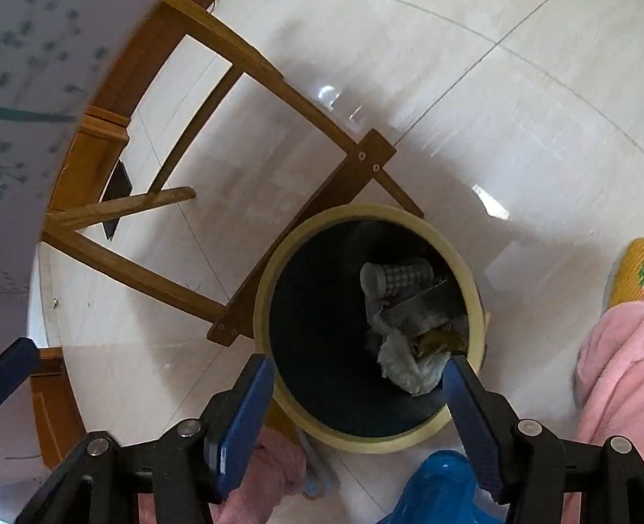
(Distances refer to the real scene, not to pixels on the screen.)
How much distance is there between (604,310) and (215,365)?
33.90 inches

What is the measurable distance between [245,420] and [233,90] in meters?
1.009

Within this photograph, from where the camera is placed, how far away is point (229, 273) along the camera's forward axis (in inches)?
32.18

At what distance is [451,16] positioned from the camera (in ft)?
1.849

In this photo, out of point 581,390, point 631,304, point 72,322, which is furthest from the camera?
point 72,322

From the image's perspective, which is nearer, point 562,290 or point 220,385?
point 562,290

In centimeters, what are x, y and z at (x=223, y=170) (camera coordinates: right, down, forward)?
(-27.6, -25.2, 86.8)

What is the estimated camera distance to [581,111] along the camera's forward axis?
1.396ft

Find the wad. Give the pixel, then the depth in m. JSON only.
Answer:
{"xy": [409, 367], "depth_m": 0.435}

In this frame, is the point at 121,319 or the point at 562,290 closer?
the point at 562,290

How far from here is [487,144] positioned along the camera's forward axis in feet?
1.700

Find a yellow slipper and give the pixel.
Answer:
(642, 277)

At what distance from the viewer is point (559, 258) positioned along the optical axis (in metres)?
0.443

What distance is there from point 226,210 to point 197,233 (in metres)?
0.125

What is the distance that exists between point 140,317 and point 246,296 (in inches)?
27.69

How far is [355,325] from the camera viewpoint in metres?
0.507

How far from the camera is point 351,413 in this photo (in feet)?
1.227

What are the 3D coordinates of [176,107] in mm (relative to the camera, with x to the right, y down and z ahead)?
(-568, -589, 1088)

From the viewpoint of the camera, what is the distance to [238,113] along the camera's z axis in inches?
33.97
